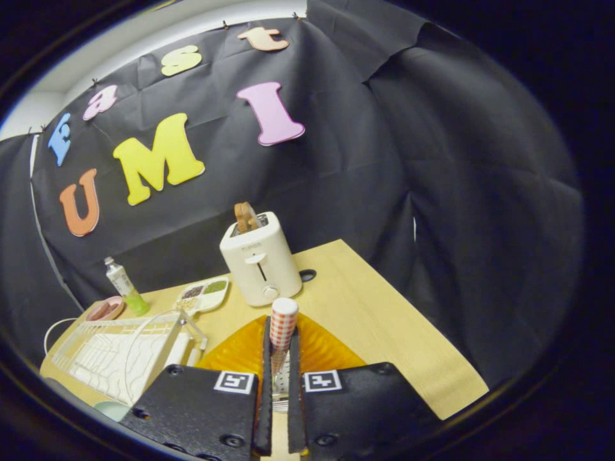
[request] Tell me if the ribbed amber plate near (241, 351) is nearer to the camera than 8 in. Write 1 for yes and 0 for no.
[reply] 1
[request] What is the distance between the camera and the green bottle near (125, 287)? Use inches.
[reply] about 14.9 in
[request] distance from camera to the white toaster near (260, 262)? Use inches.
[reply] about 14.3 in
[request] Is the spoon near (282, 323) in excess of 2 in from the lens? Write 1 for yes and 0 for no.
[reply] 1
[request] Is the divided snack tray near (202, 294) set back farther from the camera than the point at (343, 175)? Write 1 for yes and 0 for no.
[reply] 0
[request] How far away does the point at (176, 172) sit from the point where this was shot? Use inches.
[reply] about 22.8 in
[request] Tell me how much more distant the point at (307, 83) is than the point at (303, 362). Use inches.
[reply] about 20.6 in
